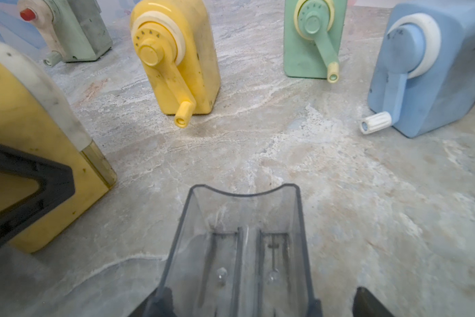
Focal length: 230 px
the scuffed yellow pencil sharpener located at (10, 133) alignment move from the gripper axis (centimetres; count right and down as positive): -11.8, -5.4
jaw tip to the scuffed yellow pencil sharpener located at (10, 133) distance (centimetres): 13.5
